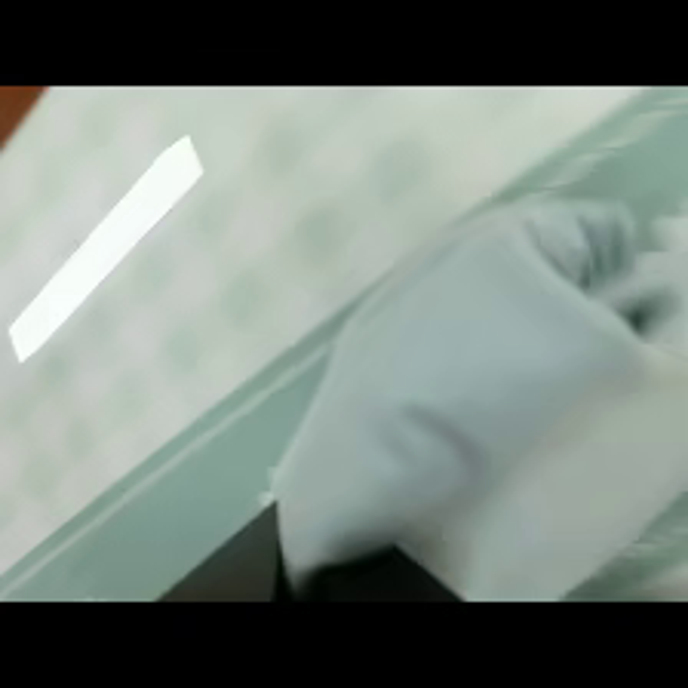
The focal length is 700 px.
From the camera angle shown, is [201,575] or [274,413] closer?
[201,575]

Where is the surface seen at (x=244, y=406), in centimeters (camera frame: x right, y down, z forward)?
(-4.4, 1.9, 57.0)

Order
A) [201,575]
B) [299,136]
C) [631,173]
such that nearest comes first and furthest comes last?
[201,575] → [631,173] → [299,136]

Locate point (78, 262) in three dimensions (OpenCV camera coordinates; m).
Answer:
(-0.209, -0.115, 0.671)

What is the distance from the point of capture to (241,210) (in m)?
0.565

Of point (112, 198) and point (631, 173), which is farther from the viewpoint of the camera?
point (112, 198)

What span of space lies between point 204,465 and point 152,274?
0.571ft

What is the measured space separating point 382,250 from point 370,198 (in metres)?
0.039

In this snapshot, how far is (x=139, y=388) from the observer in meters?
0.634

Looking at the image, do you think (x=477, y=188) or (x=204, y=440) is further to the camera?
(x=204, y=440)

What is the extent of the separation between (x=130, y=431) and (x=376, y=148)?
0.330 metres

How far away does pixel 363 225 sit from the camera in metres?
0.505

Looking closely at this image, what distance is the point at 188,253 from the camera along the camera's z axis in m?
0.596

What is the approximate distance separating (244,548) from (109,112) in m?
0.581

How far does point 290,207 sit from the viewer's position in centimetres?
53.9

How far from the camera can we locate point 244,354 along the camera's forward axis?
1.871 ft

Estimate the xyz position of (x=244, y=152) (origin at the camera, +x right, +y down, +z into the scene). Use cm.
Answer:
(-4.3, -18.4, 56.1)

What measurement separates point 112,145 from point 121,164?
0.069ft

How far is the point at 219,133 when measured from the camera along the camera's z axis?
1.882 ft

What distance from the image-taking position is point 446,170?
0.467 m

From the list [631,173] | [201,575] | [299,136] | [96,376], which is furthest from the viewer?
[96,376]

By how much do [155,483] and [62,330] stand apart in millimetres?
183

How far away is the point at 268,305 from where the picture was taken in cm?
55.5
